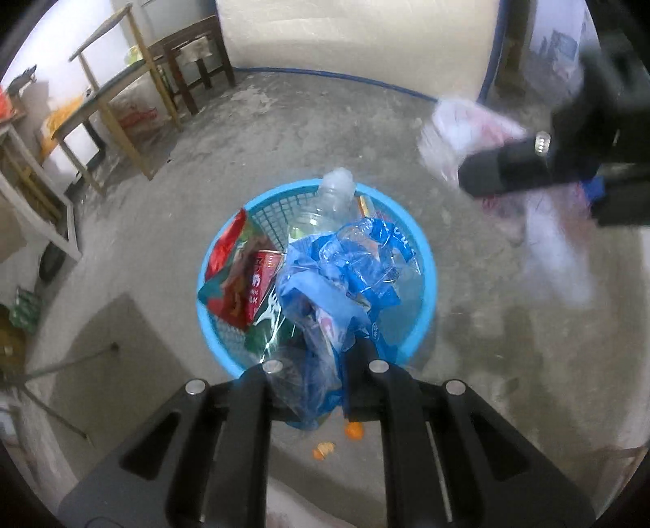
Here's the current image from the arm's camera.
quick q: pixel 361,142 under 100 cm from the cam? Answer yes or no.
yes
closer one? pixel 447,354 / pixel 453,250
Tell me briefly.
Pixel 447,354 is closer.
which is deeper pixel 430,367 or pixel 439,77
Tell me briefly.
Probably pixel 439,77.
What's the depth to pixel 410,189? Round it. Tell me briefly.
The depth is 57 cm.
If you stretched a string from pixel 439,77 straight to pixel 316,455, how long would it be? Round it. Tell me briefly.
I get 115 cm.
